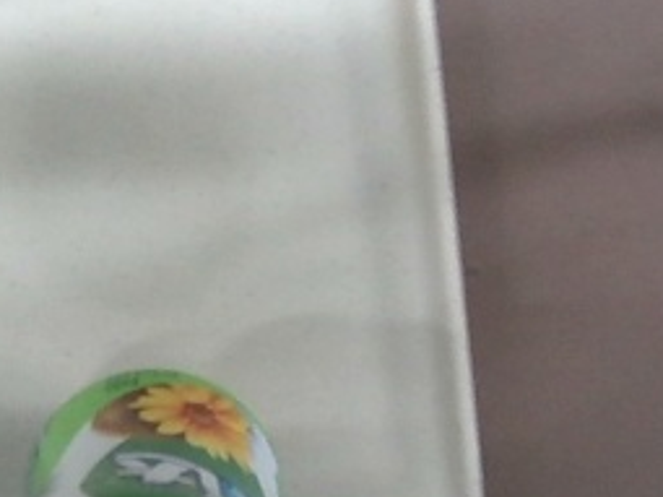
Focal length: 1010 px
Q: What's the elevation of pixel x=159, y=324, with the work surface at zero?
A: 0.0 cm
